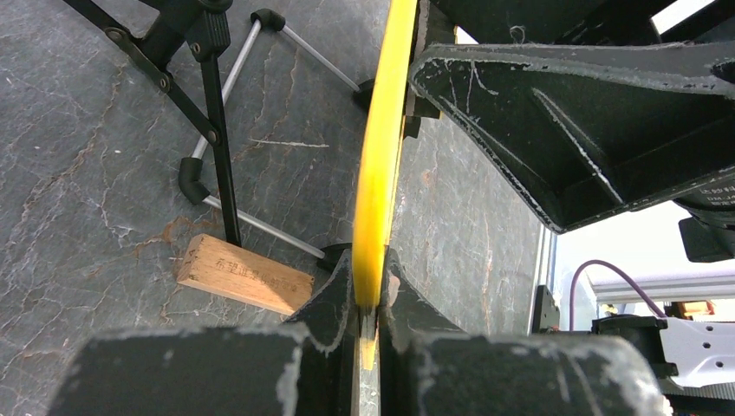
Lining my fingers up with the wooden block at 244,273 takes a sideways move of 7 cm left.
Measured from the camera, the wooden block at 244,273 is 20 cm away.
